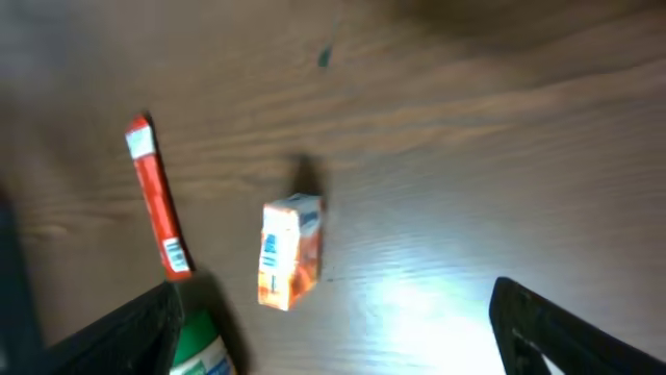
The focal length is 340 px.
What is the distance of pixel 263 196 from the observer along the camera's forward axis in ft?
0.950

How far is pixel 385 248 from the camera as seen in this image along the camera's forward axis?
10.23 inches

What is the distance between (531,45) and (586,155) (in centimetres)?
7.7

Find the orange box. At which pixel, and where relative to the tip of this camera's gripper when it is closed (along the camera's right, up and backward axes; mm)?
[288, 253], offset (-28, -11, -134)

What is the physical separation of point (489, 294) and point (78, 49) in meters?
0.440

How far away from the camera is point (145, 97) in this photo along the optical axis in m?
0.320

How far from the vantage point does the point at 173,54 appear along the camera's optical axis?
30.3 centimetres

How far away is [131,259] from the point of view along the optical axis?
1.157ft

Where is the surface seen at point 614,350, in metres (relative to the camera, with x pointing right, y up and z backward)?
(0.050, -0.029, -0.058)

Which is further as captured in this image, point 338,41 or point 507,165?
point 338,41

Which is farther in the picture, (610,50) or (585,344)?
(610,50)

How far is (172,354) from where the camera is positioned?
8.9 centimetres

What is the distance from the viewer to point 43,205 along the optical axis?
389 mm

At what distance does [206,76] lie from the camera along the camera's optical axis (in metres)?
0.294

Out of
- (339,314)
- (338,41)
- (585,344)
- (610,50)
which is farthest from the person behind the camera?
(339,314)

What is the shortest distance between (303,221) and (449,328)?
137 mm

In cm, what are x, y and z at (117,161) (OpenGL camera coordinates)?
(-21.7, 2.5, -34.2)

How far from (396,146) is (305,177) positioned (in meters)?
0.077
